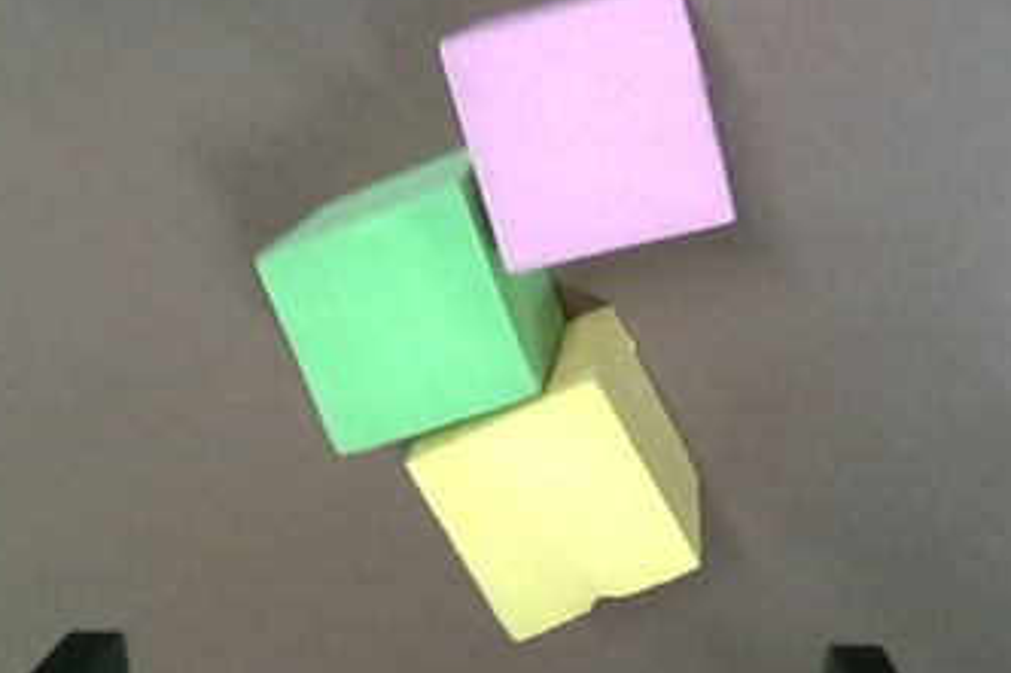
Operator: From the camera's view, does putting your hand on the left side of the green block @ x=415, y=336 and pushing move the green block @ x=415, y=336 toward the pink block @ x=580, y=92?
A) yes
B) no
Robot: A
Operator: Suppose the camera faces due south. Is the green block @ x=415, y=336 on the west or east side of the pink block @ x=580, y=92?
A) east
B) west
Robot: A
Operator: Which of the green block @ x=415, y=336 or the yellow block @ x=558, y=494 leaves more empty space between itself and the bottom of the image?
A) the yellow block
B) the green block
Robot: B
